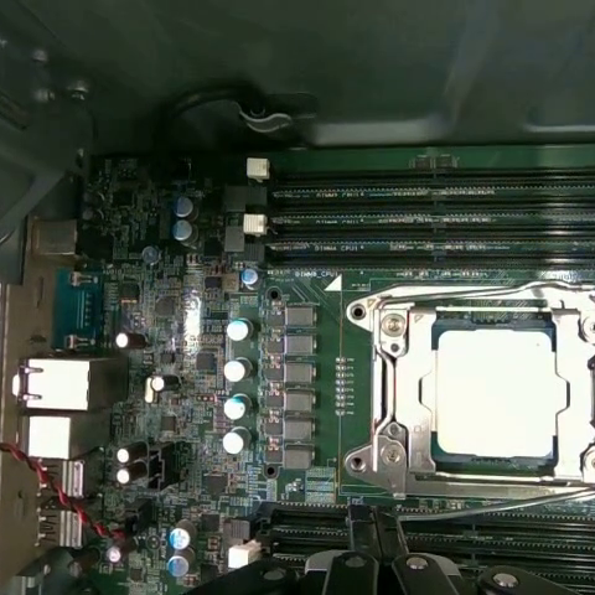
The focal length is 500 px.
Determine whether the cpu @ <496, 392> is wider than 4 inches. no
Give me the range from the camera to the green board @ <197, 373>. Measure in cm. Roughly 19.0 centimeters.
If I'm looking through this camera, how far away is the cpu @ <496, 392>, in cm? I'd estimate 16.8 centimeters.
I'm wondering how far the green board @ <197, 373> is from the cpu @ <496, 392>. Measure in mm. About 109 millimeters, straight-line.
